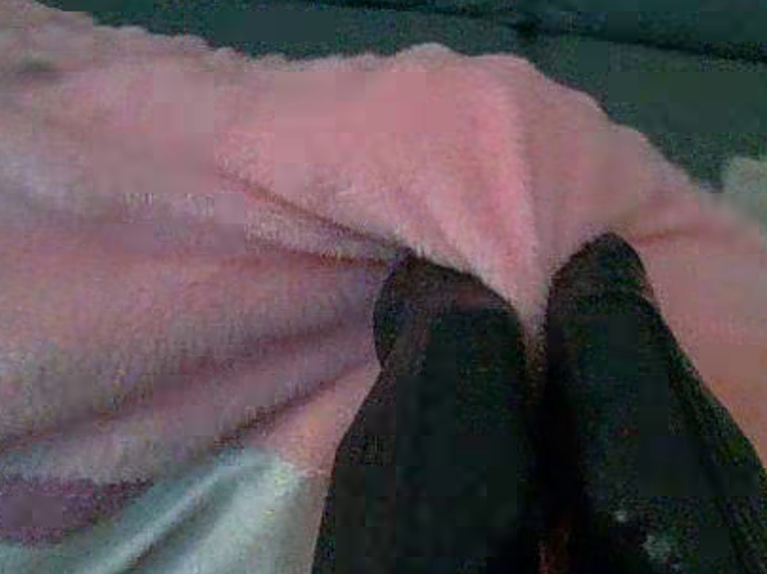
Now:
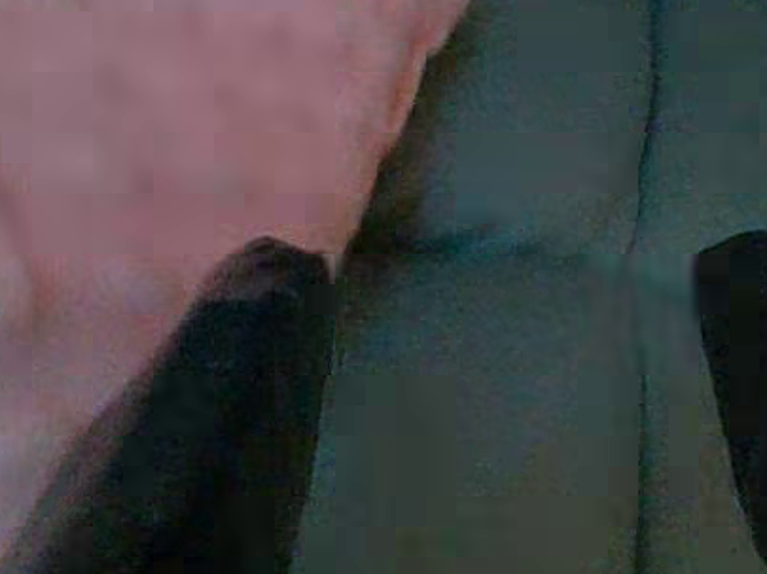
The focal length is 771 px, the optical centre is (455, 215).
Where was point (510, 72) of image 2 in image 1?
hidden
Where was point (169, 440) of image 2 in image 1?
on the gripper
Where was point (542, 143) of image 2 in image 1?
hidden
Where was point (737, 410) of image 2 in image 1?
on the gripper
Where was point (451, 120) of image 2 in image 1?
hidden
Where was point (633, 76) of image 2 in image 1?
hidden
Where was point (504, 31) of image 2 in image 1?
hidden
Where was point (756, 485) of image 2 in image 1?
on the gripper
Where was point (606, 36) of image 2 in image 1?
hidden
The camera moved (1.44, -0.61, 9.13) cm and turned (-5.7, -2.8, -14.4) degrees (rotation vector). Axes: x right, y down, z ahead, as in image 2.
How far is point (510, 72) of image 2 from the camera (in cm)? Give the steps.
In image 1: hidden, so can't triangulate
Depth by eye: about 30.3 cm
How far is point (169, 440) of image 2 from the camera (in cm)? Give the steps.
In image 1: it moves with the camera, so can't triangulate
Depth by eye: about 6.0 cm
